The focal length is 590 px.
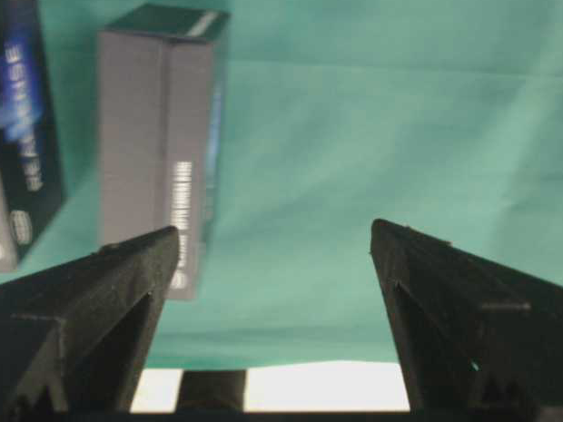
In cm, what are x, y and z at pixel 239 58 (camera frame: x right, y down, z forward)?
(-2.6, -9.2, 35.8)

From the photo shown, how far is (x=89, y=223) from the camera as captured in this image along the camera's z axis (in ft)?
1.323

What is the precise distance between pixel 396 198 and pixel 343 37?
11.2 cm

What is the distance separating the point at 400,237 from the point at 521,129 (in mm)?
277

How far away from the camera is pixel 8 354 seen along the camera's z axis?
0.082m

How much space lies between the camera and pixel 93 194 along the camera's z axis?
0.394m

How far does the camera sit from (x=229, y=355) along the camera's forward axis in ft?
1.481

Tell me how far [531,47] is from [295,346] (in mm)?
261

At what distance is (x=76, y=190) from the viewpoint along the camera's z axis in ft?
1.289

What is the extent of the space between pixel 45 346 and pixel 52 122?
30.7 centimetres

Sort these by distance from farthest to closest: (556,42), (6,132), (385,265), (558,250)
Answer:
(558,250), (556,42), (6,132), (385,265)

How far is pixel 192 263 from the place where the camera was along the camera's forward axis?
31.4cm

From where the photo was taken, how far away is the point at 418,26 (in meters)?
0.351

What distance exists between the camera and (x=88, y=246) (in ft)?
1.348

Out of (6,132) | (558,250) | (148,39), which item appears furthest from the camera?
(558,250)

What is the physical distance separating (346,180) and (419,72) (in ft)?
0.268

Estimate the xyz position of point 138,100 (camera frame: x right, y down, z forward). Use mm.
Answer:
(-67, -52, 275)

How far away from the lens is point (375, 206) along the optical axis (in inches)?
15.74

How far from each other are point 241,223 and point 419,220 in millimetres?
122

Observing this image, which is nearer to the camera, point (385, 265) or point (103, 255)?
point (103, 255)

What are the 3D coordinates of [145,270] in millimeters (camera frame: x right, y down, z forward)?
(-32, 14, 138)

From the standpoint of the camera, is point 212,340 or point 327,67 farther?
point 212,340

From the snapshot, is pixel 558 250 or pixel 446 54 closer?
pixel 446 54
